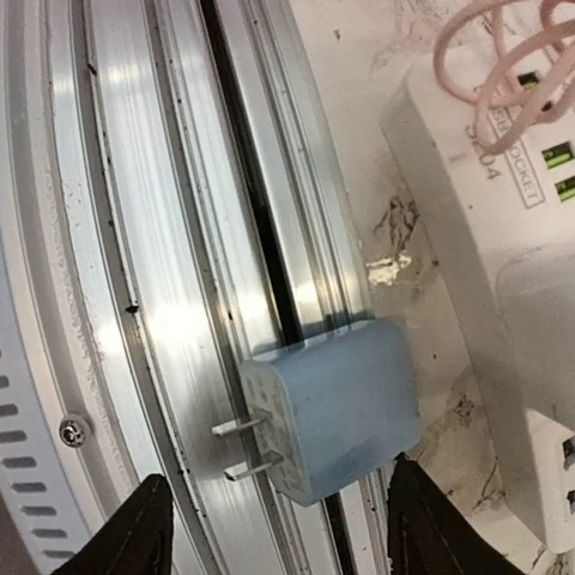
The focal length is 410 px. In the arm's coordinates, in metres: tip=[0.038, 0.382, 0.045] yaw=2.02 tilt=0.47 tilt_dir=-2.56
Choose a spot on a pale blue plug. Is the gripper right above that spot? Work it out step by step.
Pale blue plug: pixel (332, 401)
Where the gripper would land: (275, 477)
Offset right in the picture ≈ 0.014 m
Offset up in the picture ≈ 0.023 m
Picture right, in the arm's axes = (cos(yaw), sin(yaw)) = (cos(2.02), sin(2.02)) = (-0.434, 0.901)
Picture up, in the arm's axes = (-sin(yaw), cos(yaw)) = (-0.901, -0.434)
Move = offset right × picture right + offset up × picture up = 0.014 × (-0.434, 0.901) + 0.023 × (-0.901, -0.434) = (-0.027, 0.003) m
New position = tip + move = (0.038, 0.382) + (-0.027, 0.003) = (0.011, 0.385) m
Distance to move = √((-0.027)² + 0.003²) = 0.027 m
Lined up (within 0.02 m)? 0.027 ≥ 0.02, so no
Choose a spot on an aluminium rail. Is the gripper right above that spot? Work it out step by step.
Aluminium rail: pixel (145, 264)
Where the gripper would land: (275, 477)
Offset right in the picture ≈ -0.040 m
Offset up in the picture ≈ 0.059 m
Picture right, in the arm's axes = (cos(yaw), sin(yaw)) = (cos(2.02), sin(2.02)) = (-0.434, 0.901)
Picture up, in the arm's axes = (-sin(yaw), cos(yaw)) = (-0.901, -0.434)
Move = offset right × picture right + offset up × picture up = -0.040 × (-0.434, 0.901) + 0.059 × (-0.901, -0.434) = (-0.036, -0.062) m
New position = tip + move = (0.038, 0.382) + (-0.036, -0.062) = (0.002, 0.320) m
Distance to move = √((-0.036)² + (-0.062)²) = 0.072 m
Lined up (within 0.02 m)? 0.072 ≥ 0.02, so no
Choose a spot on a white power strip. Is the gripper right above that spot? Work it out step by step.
White power strip: pixel (470, 168)
Where the gripper would land: (275, 477)
Offset right in the picture ≈ 0.050 m
Offset up in the picture ≈ 0.080 m
Picture right, in the arm's axes = (cos(yaw), sin(yaw)) = (cos(2.02), sin(2.02)) = (-0.434, 0.901)
Picture up, in the arm's axes = (-sin(yaw), cos(yaw)) = (-0.901, -0.434)
Move = offset right × picture right + offset up × picture up = 0.050 × (-0.434, 0.901) + 0.080 × (-0.901, -0.434) = (-0.094, 0.010) m
New position = tip + move = (0.038, 0.382) + (-0.094, 0.010) = (-0.056, 0.392) m
Distance to move = √((-0.094)² + 0.010²) = 0.095 m
Lined up (within 0.02 m)? 0.095 ≥ 0.02, so no
